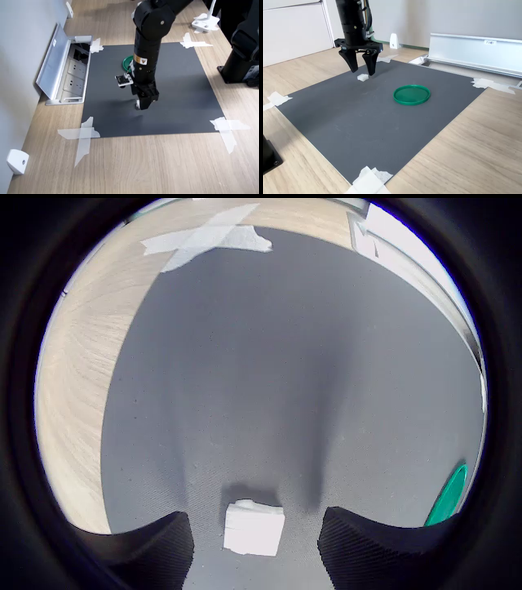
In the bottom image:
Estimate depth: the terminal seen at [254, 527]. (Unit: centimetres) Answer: Approximately 8.1 cm.
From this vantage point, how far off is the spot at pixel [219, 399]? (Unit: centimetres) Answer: Approximately 9.5 cm.
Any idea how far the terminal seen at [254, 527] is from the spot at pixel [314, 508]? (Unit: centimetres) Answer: Approximately 2.8 cm.
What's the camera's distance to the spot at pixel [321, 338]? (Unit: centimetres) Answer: Approximately 9.7 cm.
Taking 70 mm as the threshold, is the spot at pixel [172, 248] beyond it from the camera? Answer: Yes.
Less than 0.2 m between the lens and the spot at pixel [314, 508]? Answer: Yes.
